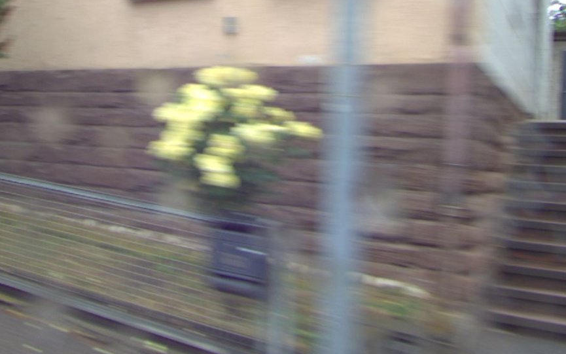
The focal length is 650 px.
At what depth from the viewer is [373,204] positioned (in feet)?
18.6

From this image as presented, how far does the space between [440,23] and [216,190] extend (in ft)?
9.19

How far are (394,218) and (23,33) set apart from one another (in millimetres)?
4826

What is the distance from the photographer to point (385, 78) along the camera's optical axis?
5600 mm

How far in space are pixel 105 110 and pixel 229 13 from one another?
1.73 meters

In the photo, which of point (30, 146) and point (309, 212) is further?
point (30, 146)

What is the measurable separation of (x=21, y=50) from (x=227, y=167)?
4.79m

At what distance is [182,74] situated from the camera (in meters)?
6.39

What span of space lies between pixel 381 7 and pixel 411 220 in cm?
179

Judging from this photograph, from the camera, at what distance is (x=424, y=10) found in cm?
556

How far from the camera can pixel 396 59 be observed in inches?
223

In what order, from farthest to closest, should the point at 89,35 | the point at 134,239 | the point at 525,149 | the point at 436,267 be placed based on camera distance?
the point at 525,149
the point at 89,35
the point at 134,239
the point at 436,267

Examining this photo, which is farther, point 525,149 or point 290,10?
point 525,149

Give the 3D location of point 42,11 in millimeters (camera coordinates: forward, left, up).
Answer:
(7301, 2853, 1892)

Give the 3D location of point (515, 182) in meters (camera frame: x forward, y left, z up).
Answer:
(7.01, -2.37, -0.05)

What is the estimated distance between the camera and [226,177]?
358cm

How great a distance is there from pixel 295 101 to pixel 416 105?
1077 millimetres

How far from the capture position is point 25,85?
725 cm

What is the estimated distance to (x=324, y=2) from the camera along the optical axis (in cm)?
590

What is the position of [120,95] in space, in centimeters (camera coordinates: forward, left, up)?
(674, 175, 84)

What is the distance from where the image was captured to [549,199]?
22.7 ft

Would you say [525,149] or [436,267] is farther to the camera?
[525,149]

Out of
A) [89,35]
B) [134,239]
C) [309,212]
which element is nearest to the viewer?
[309,212]
